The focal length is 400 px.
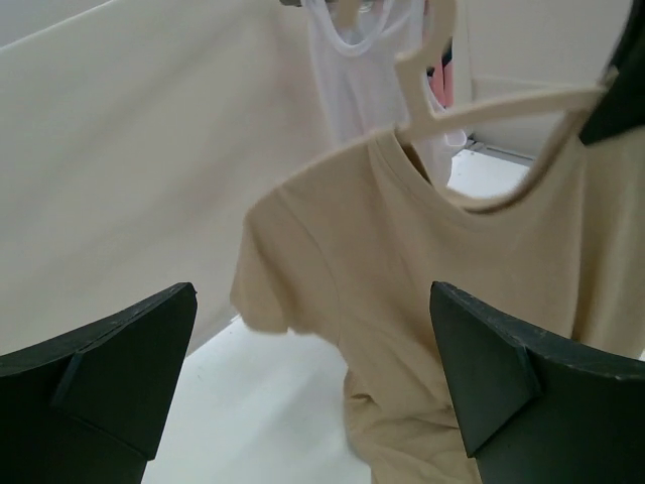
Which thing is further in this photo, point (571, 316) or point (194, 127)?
point (194, 127)

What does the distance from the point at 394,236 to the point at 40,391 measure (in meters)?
0.322

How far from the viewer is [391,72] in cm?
50.5

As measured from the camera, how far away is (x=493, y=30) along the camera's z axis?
2.724 feet

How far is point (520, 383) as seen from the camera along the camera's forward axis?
0.082 meters

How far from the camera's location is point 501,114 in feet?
0.938

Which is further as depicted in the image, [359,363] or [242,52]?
[242,52]

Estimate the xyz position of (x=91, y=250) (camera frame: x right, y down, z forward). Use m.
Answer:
(-0.369, 0.005, 0.616)

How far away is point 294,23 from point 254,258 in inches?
18.43

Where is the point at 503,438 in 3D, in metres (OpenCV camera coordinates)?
(0.041, 0.044, 0.090)

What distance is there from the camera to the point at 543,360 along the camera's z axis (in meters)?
0.074

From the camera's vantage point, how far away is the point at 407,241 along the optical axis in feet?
1.186

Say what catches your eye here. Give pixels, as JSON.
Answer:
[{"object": "hook", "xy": [428, 61]}]

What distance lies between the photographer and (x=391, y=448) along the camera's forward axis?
50.5 centimetres

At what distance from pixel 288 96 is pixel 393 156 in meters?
0.457

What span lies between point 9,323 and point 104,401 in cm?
65.9

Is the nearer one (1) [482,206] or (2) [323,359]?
(1) [482,206]

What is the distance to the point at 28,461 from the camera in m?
0.070
